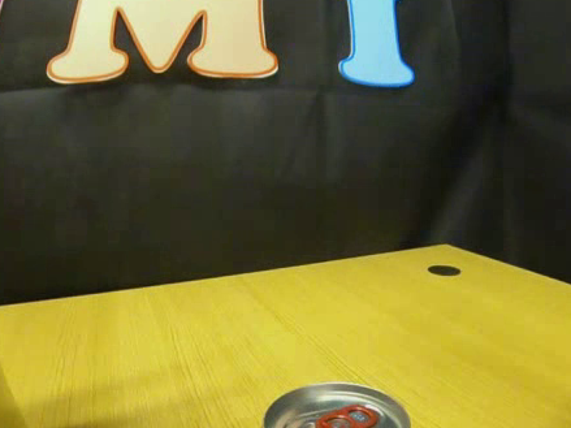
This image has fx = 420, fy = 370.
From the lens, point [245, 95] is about 61.9cm away.
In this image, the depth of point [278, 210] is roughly 67.7cm.
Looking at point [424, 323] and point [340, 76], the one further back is point [340, 76].
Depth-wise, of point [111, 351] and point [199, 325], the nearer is point [111, 351].
